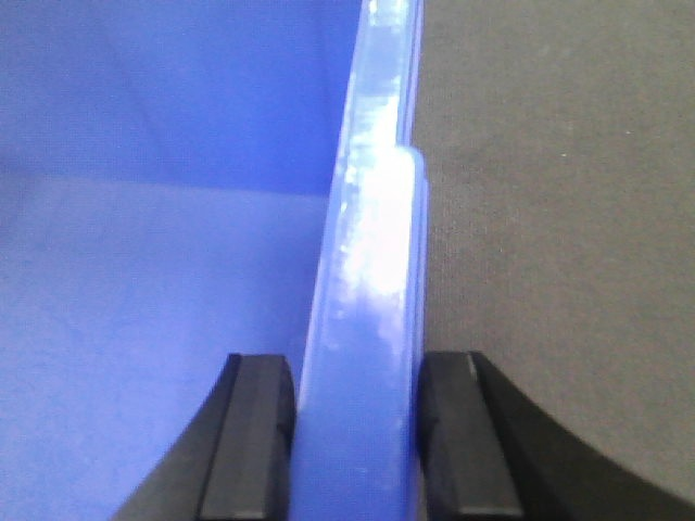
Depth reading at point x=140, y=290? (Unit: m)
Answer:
0.310 m.
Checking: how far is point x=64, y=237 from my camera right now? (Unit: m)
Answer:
0.330 m.
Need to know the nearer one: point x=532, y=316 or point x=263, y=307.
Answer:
Point x=263, y=307.
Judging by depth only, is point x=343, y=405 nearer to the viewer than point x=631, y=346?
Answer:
Yes.
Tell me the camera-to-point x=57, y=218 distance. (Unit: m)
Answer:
0.337 m.
